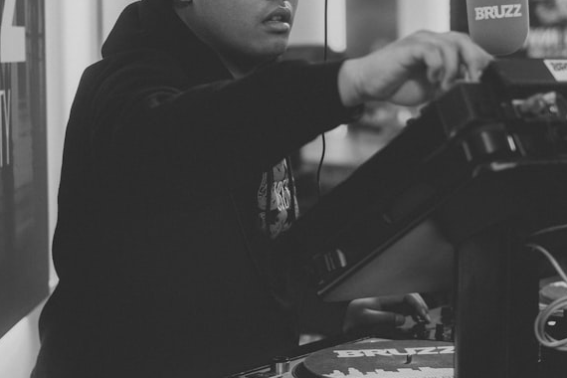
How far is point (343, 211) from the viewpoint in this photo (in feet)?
3.31

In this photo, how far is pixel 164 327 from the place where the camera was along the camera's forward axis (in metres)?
1.43

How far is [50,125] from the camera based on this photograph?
128 inches

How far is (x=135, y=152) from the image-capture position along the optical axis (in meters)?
1.10

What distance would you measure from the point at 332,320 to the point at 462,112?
0.87 metres

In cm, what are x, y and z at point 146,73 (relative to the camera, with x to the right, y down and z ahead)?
(-15, -13, 124)

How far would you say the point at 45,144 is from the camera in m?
2.87

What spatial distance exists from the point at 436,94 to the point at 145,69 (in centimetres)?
44

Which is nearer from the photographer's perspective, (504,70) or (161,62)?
(504,70)

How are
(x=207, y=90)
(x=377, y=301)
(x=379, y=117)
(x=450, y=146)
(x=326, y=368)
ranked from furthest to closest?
(x=379, y=117) → (x=377, y=301) → (x=326, y=368) → (x=207, y=90) → (x=450, y=146)

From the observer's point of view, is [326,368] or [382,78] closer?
[382,78]

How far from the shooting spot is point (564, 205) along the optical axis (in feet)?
3.26

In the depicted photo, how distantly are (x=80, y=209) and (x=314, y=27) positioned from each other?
687 cm

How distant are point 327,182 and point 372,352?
5.00 meters

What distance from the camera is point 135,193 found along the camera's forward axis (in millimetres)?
1227

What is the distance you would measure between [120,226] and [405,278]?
455 mm

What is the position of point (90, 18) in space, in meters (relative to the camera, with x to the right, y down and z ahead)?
(-0.63, -0.56, 3.67)

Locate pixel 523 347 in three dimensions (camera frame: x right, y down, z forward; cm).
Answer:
(22, 15, 102)

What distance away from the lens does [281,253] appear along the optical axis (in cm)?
112

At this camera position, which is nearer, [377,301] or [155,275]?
[155,275]

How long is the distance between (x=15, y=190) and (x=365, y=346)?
1387 millimetres

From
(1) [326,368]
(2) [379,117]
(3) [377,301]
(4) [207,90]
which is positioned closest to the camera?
(4) [207,90]

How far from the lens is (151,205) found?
4.47ft
